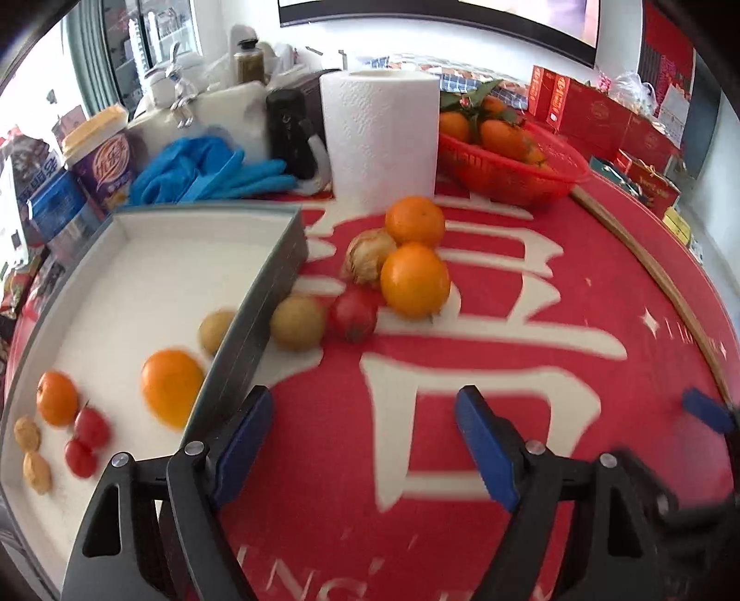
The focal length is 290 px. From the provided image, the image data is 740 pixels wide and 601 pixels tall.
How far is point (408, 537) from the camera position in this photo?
87mm

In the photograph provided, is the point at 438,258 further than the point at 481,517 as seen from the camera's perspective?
Yes

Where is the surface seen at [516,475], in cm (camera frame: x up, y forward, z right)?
(-4.4, 6.1, 4.2)

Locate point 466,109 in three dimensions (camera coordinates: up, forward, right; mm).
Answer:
(172, 180, 86)

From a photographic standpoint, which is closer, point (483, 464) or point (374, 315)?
point (483, 464)

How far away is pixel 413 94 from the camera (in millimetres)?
126

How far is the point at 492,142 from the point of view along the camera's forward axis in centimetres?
17.0

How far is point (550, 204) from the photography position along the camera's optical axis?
0.210m

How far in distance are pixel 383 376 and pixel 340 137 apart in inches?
5.76

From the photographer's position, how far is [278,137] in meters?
0.191

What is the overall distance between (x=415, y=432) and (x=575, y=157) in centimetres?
28.4

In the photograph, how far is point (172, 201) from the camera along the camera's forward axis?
0.626 ft

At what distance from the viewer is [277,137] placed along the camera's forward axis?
0.631 ft

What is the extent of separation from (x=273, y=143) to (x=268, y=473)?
233 millimetres

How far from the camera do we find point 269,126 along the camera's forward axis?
0.186 m

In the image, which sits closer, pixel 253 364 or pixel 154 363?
pixel 154 363

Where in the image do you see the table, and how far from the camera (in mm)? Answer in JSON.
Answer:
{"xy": [531, 323], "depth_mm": 140}

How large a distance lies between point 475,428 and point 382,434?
0.131ft
